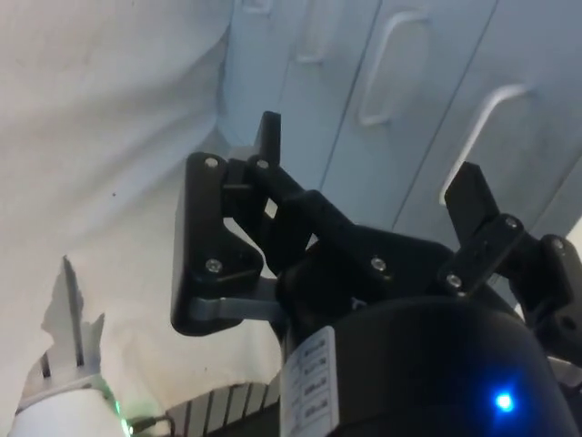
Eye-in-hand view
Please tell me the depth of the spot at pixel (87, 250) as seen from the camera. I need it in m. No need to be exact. 0.57 metres.
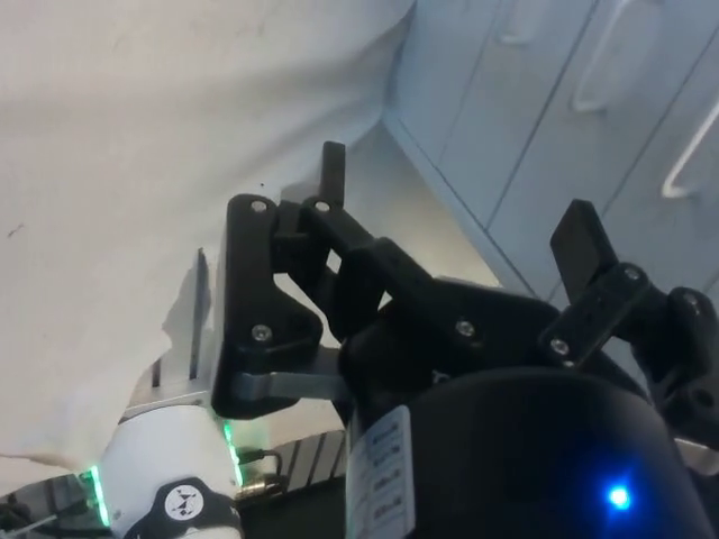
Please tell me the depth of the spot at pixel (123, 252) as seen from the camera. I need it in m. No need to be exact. 0.59 metres.
